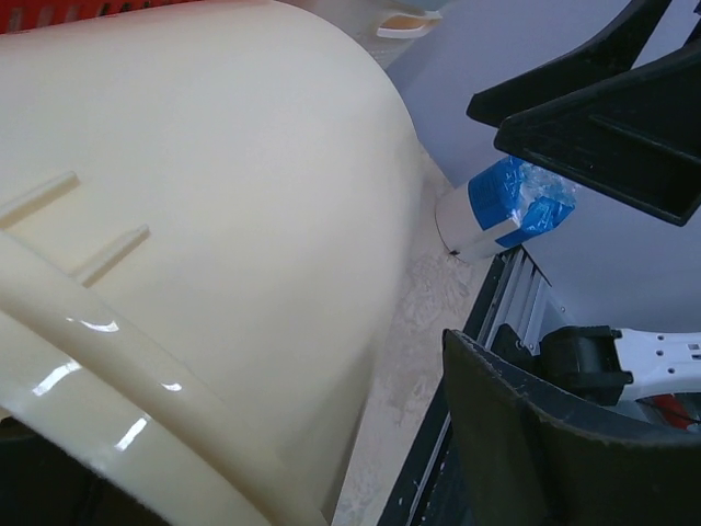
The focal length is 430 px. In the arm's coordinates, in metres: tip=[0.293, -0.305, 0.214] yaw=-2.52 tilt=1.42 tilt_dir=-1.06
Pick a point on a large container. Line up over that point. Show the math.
Large container: at (210, 181)
Going straight down, the gripper lands at: (333, 337)
Error right in the picture ≈ -0.056 m
Error up in the picture ≈ 0.024 m
Picture right, in the arm's axes = (cos(yaw), sin(yaw)) = (cos(-2.52), sin(-2.52)) = (-0.813, -0.582)
Picture up, in the arm's axes = (-sin(yaw), cos(yaw)) = (0.582, -0.813)
Move = error right · picture right + error up · picture up = -0.056 · (-0.813, -0.582) + 0.024 · (0.582, -0.813) = (0.059, 0.013) m
Target = tip + move = (0.293, -0.305) + (0.059, 0.013) = (0.352, -0.292) m
Length of the move = √(0.059² + 0.013²) = 0.060 m
Already lined up (within 0.02 m)? 0.060 ≥ 0.02, so no
